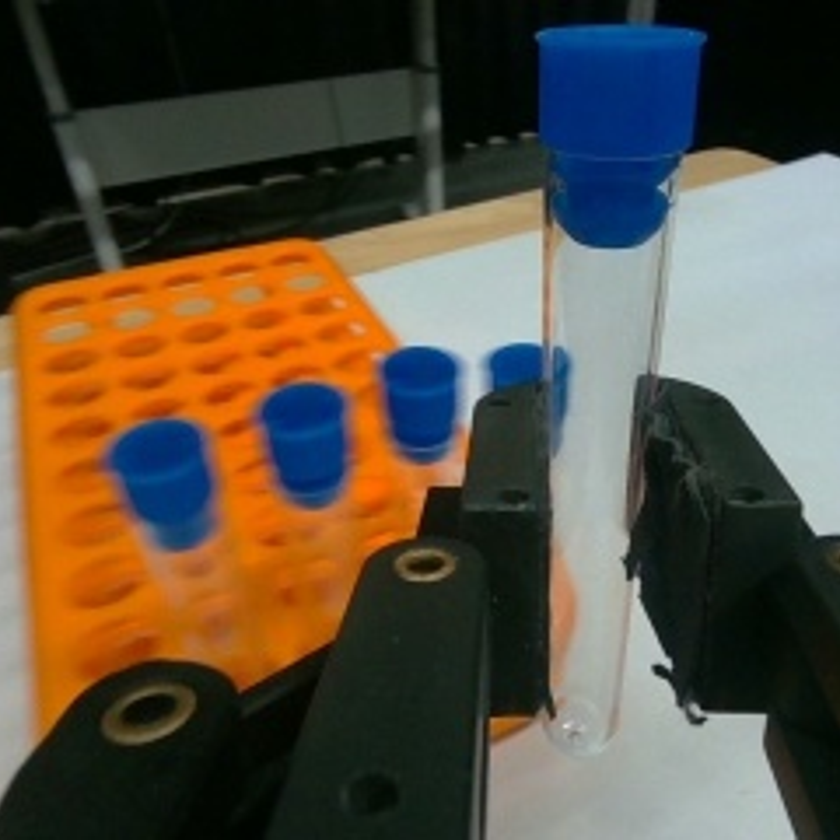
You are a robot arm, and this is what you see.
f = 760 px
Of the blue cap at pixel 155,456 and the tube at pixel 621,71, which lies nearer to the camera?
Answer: That's the tube.
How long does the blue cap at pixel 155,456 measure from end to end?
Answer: around 2.2 cm
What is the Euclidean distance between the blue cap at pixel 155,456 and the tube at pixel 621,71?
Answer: 9.8 cm or so.
